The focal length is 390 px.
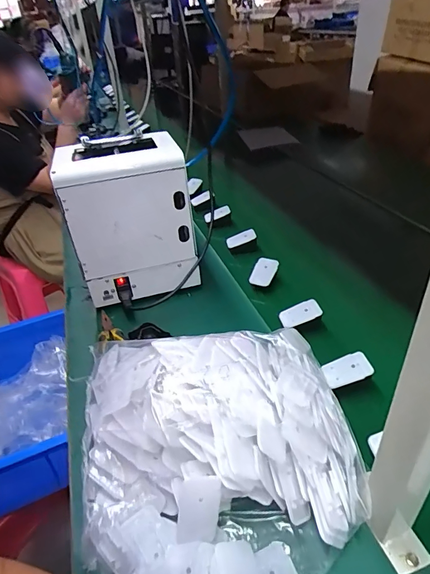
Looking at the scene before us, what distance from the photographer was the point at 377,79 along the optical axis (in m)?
1.845

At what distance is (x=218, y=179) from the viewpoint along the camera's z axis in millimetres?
1631

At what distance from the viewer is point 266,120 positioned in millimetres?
1885

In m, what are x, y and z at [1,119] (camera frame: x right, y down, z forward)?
(-0.723, -0.567, 1.322)

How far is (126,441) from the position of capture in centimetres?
45.5

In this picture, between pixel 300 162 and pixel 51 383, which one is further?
pixel 300 162

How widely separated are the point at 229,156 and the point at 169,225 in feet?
3.364

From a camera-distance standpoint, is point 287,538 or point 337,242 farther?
point 337,242

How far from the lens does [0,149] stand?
1.207 meters

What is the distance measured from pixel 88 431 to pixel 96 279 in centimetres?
30.9

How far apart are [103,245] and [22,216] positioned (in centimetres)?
84.3

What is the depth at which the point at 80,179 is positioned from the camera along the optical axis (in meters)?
0.612

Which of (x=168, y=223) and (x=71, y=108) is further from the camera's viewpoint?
(x=71, y=108)

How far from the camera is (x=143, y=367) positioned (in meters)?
0.519

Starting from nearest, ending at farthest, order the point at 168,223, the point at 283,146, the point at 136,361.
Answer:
1. the point at 136,361
2. the point at 168,223
3. the point at 283,146

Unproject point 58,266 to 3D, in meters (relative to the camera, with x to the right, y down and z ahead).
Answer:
(-0.574, -0.075, 1.435)

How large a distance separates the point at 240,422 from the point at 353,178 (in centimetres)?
139.8

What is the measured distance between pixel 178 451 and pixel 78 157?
49.4cm

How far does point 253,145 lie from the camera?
160.2 cm

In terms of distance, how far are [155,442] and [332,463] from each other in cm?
20.1

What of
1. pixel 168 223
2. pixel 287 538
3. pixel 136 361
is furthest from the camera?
pixel 168 223

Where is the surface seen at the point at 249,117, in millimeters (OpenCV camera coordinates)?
(170, -824, 1904)

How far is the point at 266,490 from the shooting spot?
423mm
